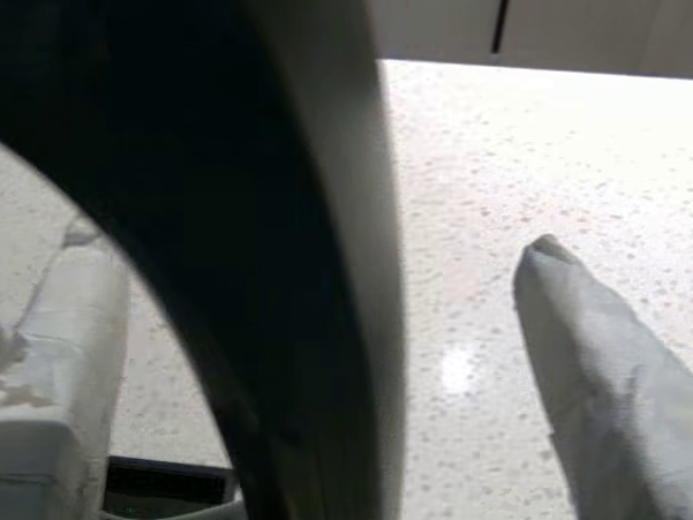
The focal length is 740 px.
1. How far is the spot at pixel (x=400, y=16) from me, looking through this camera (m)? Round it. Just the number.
1.59
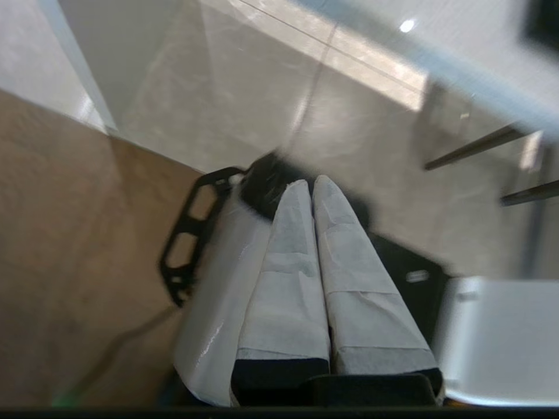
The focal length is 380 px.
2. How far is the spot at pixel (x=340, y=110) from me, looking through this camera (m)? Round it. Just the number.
1.34
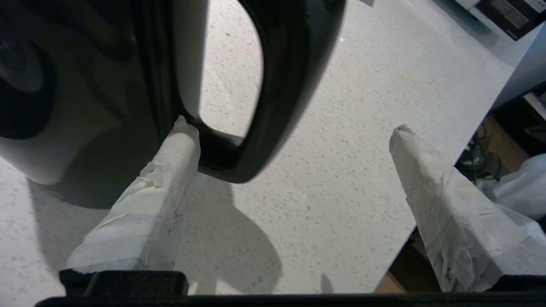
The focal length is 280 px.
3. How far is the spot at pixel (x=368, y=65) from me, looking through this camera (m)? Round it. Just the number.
0.36
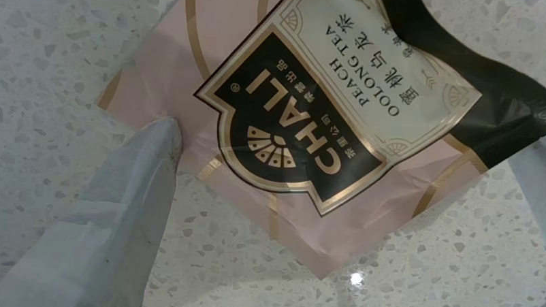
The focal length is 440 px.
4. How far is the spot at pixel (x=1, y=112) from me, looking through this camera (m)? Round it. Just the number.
0.14
